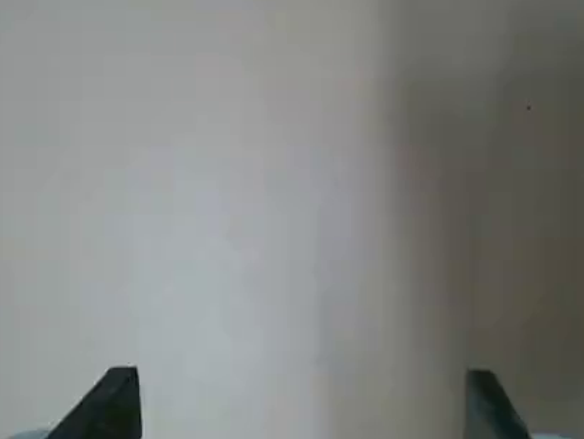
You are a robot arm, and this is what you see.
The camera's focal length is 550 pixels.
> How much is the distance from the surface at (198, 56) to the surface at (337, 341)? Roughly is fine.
327 mm
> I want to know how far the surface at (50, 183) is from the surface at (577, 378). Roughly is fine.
592 mm
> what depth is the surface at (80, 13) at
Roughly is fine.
555 mm
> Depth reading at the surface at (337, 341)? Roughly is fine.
587 mm
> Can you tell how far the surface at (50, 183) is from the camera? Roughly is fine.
582 mm
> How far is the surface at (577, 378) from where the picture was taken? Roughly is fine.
576 mm
